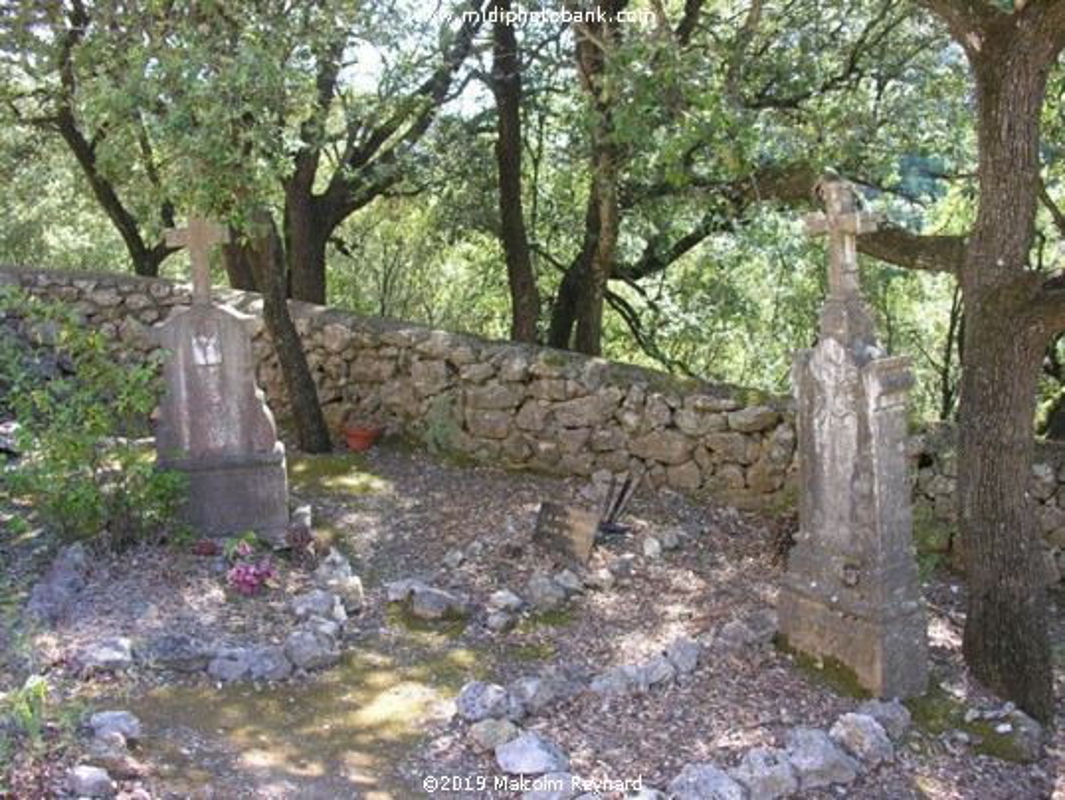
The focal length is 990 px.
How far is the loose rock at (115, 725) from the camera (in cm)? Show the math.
Opposite edges: (88, 720), (143, 731)
Actual size ≈ 23.0 cm
Apparent size = √((143 − 88)² + (731 − 720)²) = 56 px
Depth = focal length × actual size / apparent size = 990 × 23.0 / 56 = 406.6 cm
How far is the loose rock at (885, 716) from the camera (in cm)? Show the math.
Opposite edges: (863, 702), (905, 735)
Actual size ≈ 25.4 cm
Apparent size = √((905 − 863)² + (735 − 702)²) = 53 px
Depth = focal length × actual size / apparent size = 990 × 25.4 / 53 = 474.5 cm
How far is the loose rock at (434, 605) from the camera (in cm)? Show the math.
Opposite edges: (409, 601), (466, 609)
Actual size ≈ 34.8 cm
Apparent size = √((466 − 409)² + (609 − 601)²) = 58 px
Depth = focal length × actual size / apparent size = 990 × 34.8 / 58 = 594.0 cm
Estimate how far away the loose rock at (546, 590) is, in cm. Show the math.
Opposite edges: (526, 592), (565, 592)
Actual size ≈ 24.9 cm
Apparent size = 565 − 526 = 39 px
Depth = focal length × actual size / apparent size = 990 × 24.9 / 39 = 632.1 cm
